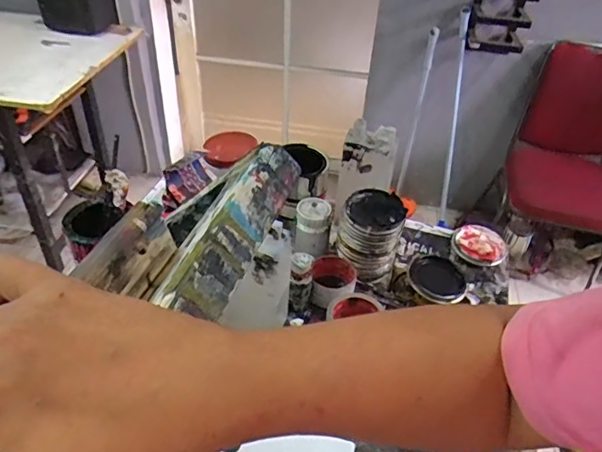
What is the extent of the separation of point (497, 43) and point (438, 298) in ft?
4.66

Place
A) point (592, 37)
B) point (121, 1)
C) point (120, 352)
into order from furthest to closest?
point (121, 1) → point (592, 37) → point (120, 352)

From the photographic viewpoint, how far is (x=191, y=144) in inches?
106.39

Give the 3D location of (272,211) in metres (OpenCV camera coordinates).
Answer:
(-0.020, -0.011, 0.362)

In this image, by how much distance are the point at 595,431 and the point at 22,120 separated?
71.85 inches

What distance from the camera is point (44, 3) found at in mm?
1949

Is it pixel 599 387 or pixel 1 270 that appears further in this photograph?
pixel 599 387

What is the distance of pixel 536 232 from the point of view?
1954mm

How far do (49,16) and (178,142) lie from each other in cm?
81.4

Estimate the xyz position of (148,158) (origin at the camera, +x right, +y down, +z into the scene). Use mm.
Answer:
(-779, -345, 2558)

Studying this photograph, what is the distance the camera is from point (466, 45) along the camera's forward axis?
1882 mm

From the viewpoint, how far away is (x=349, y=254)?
0.85m

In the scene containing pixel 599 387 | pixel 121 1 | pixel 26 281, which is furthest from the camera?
pixel 121 1

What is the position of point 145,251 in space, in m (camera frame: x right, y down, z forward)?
(-0.091, 0.015, 0.295)

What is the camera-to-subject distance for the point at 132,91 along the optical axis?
2.30 m

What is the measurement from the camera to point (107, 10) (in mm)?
2033

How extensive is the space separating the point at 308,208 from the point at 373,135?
17.8 centimetres

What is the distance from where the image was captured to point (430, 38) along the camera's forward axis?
1852 millimetres

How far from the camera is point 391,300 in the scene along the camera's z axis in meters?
0.84

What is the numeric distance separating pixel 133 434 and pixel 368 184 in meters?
0.75

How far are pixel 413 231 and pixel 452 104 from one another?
125.5 cm

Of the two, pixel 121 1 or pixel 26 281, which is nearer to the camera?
pixel 26 281

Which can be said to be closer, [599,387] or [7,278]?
[7,278]
